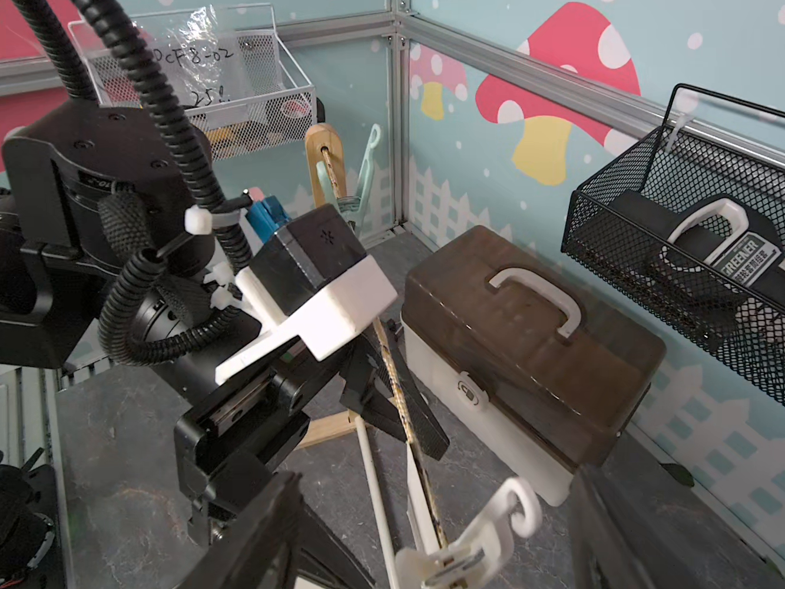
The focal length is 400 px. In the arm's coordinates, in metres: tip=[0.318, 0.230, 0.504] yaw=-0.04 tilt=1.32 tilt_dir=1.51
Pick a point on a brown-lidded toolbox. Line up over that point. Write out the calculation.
Brown-lidded toolbox: pixel (527, 355)
Spot straight below the gripper: below the image
Error right in the image ≈ 0.133 m
Error up in the image ≈ 0.259 m
Image right, in the arm's axes = (cos(yaw), sin(yaw)) = (cos(-0.04), sin(-0.04)) = (0.999, -0.040)
Image up, in the arm's axes = (-sin(yaw), cos(yaw)) = (0.040, 0.999)
Move = error right × image right + error up × image up = 0.133 × (0.999, -0.040) + 0.259 × (0.040, 0.999) = (0.143, 0.253) m
Goal = tip + move = (0.318, 0.230) + (0.143, 0.253) = (0.461, 0.483) m
Length of the move = √(0.143² + 0.253²) = 0.291 m
Lined up before the move (within 0.02 m)? 0.291 ≥ 0.02, so no
